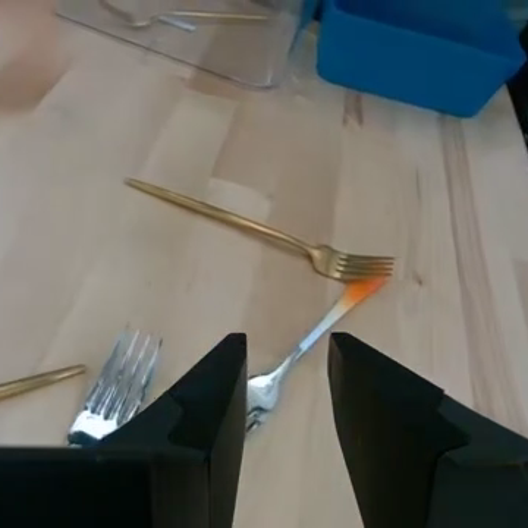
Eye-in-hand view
**am I lined up on the orange-handled fork at (314, 341) to within 50 millimetres
(Y/N)**
N.

**How far should the hand move laterally to line up with the flat gold fork at (253, 220)?**
3 millimetres left.

**The flat gold fork at (253, 220) — how far ahead of the fingertips along the approach axis?**
216 millimetres.

